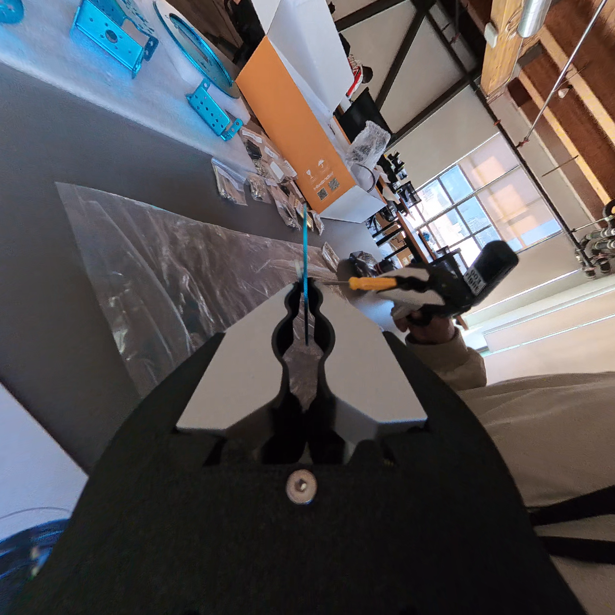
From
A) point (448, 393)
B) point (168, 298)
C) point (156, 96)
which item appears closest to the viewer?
point (448, 393)

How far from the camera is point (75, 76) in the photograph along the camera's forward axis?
7.33 inches

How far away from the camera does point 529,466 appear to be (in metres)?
0.246

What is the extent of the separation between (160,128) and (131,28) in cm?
14.4

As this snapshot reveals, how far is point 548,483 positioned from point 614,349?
4.036 meters

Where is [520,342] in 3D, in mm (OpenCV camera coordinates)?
(3317, 541, 4015)

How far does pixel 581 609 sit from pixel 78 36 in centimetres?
38.3

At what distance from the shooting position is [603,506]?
198 millimetres

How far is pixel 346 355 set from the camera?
86mm

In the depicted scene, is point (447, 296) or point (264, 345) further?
point (447, 296)

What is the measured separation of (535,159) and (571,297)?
2.605m

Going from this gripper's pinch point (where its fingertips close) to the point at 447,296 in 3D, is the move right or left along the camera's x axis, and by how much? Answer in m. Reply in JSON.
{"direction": "right", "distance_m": 0.203}

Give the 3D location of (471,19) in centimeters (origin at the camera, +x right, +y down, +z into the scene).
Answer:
(295.1, -517.4, 462.9)

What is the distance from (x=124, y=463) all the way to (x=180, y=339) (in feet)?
0.369

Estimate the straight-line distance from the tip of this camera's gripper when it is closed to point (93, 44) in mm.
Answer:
278

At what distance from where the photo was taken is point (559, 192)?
4669 mm

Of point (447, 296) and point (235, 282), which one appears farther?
point (447, 296)

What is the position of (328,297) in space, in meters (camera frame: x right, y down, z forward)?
(0.009, -0.005, 0.117)

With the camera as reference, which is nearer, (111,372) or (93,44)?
(111,372)

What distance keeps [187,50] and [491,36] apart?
5.517 metres

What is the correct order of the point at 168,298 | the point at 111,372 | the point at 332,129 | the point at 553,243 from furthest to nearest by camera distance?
the point at 553,243
the point at 332,129
the point at 168,298
the point at 111,372

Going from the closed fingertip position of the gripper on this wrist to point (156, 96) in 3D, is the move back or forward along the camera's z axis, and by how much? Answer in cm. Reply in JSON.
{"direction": "forward", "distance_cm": 9.9}

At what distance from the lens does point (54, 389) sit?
108 mm

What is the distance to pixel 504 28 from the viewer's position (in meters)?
3.412

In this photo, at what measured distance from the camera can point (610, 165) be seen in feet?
12.471

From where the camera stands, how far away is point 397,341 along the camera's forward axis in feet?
0.301

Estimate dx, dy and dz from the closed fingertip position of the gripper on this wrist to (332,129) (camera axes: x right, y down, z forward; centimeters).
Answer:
(6.8, -46.6, 54.5)
